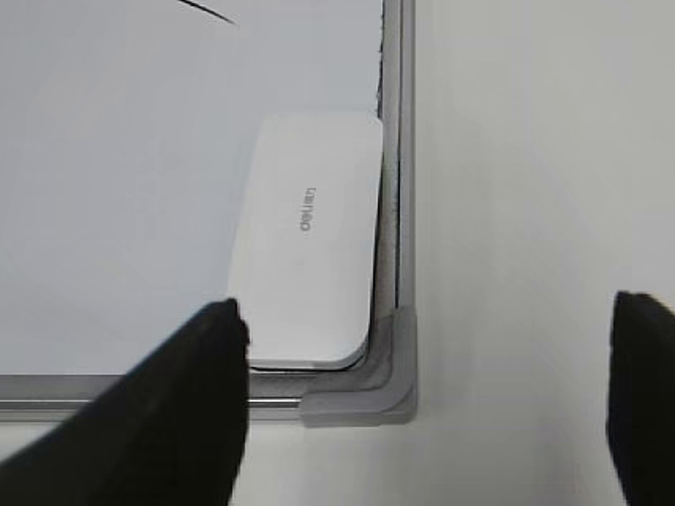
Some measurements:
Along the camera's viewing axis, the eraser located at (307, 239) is 35.2 cm out.
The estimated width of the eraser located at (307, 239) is 6.2 cm.
